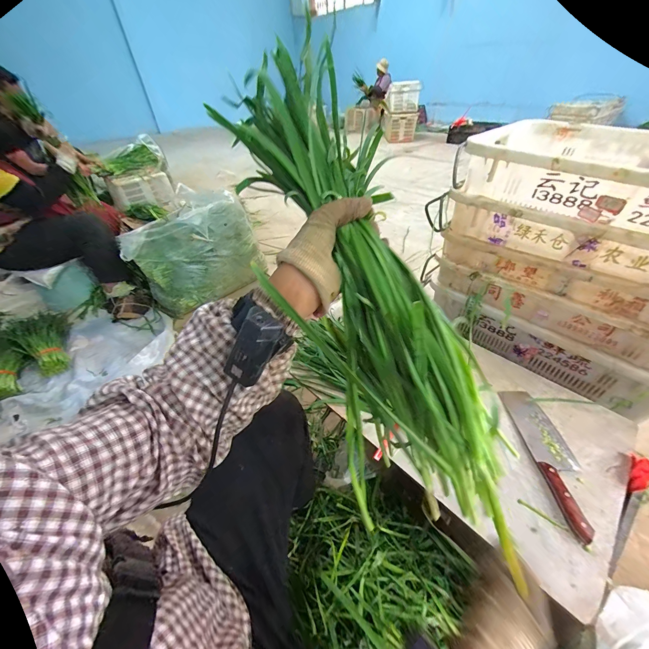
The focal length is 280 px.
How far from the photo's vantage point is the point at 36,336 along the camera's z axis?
1391 mm

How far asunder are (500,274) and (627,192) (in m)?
0.282

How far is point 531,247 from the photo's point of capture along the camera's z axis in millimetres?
688

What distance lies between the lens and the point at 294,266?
0.257 m

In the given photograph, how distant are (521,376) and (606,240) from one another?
1.093 ft

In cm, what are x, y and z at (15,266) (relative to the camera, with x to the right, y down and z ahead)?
(-174.8, -33.0, 159.0)

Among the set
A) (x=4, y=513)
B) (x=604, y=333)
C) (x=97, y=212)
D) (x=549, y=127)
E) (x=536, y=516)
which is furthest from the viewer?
(x=97, y=212)

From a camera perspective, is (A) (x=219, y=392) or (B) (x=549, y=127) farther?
(B) (x=549, y=127)

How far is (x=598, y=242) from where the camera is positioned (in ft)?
1.883

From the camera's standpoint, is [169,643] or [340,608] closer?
[169,643]

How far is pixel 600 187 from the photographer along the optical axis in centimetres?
55.3

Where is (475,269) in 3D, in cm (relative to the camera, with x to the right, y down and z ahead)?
(43.1, -15.7, 80.4)

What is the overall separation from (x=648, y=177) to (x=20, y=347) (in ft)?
7.401

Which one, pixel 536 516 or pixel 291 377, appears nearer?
pixel 536 516

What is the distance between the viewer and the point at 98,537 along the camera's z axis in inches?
7.86

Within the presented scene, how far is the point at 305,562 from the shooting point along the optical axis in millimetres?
576

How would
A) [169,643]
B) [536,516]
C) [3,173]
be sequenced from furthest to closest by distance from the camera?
[3,173] > [536,516] > [169,643]

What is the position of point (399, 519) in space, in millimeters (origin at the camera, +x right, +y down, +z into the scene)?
(160, 416, 601)

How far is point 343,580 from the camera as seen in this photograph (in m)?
0.516

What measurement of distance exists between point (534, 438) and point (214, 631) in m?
0.620

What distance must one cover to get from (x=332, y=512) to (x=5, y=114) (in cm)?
263.8

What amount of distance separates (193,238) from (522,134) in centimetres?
129.1

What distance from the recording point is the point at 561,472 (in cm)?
52.9
